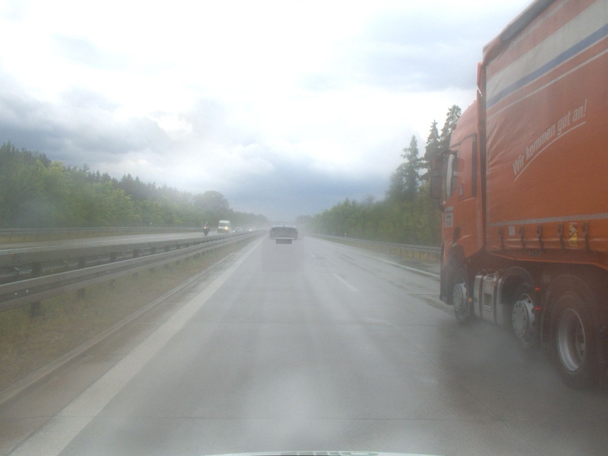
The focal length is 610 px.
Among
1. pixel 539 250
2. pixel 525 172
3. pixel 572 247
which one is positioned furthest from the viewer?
pixel 525 172

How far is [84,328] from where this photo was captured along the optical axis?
8.76 m

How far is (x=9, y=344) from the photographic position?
7.20m

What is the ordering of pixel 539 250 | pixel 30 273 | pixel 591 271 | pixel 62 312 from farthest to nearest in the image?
pixel 62 312 > pixel 30 273 > pixel 539 250 > pixel 591 271

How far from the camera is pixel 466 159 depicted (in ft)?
31.7

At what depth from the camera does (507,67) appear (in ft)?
26.4

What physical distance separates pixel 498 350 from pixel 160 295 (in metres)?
7.62

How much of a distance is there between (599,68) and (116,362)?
559 centimetres

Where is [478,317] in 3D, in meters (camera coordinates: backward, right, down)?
(-8.90, 2.52, 1.22)

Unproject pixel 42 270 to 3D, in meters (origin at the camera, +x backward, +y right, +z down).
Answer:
(-8.97, -3.84, 0.60)

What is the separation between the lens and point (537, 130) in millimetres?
6934

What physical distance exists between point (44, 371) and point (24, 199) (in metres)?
41.6

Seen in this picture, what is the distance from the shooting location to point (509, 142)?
790cm

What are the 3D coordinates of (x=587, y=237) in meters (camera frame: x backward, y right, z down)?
(-5.77, 2.65, 0.09)

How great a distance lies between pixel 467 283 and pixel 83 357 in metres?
5.41

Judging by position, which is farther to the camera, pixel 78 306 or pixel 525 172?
pixel 78 306

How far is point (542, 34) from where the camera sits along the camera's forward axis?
6.91 m

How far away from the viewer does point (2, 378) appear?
591 centimetres

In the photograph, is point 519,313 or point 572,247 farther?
point 519,313

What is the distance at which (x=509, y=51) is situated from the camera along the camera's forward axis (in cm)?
789

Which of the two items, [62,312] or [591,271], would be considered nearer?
[591,271]

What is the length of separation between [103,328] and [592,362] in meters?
6.47

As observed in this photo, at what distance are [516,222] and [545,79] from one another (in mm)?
1739
